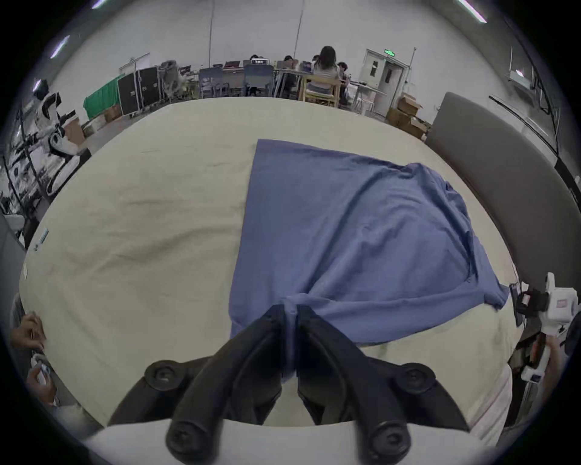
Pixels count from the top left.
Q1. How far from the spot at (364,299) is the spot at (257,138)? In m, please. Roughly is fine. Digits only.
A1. 0.46

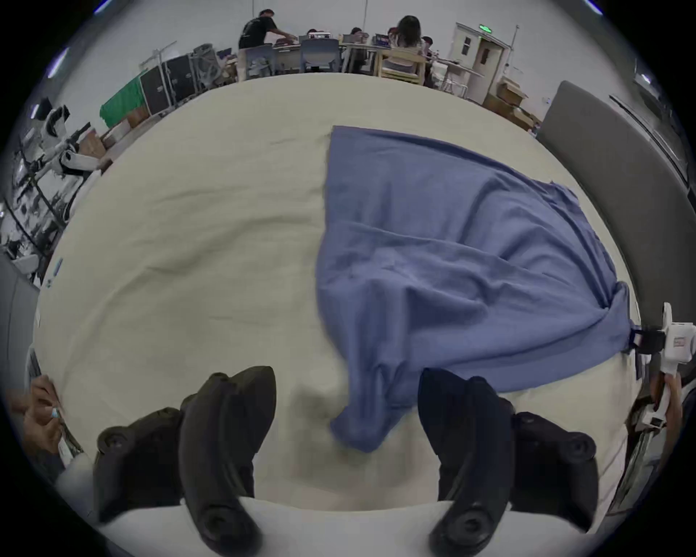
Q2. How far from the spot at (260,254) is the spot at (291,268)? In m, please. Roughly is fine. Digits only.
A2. 0.03

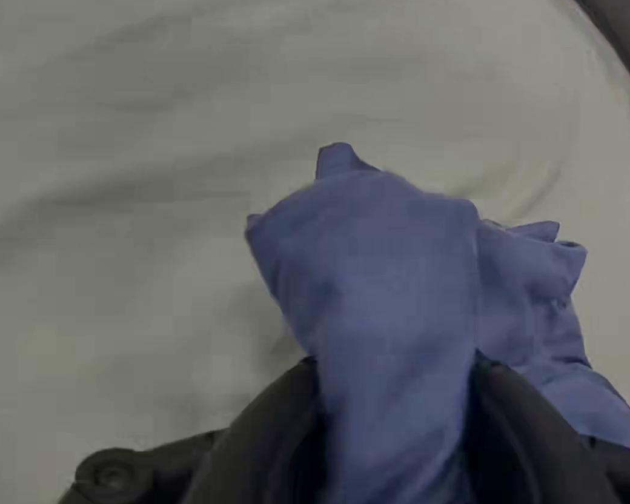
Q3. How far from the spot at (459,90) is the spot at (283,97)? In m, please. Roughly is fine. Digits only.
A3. 0.17

